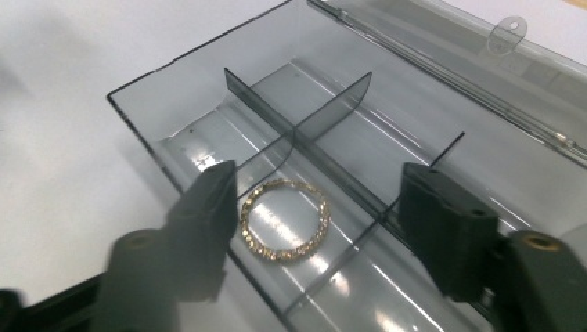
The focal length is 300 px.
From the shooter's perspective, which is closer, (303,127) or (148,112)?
(303,127)

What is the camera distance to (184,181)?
0.161 meters

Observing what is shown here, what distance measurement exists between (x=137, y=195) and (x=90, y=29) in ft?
0.534

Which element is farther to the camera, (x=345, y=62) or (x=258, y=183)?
(x=345, y=62)

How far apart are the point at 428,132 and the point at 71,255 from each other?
0.648ft

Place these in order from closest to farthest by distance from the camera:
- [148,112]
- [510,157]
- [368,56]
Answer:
[510,157], [148,112], [368,56]

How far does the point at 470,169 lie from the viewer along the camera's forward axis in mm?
162

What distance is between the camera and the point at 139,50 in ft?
0.720

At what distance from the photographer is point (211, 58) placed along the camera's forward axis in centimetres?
16.7

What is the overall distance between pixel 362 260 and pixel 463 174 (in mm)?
74

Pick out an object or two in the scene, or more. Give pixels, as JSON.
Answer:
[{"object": "sparkly gold ring", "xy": [285, 220]}]

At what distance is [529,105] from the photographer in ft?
0.613

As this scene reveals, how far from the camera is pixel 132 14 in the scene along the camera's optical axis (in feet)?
0.795

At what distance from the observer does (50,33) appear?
232 mm

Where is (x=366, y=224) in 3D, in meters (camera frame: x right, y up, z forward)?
(0.035, -0.029, 0.145)

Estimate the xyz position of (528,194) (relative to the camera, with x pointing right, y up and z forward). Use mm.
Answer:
(121, -15, 154)

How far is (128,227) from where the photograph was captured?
15.0 cm
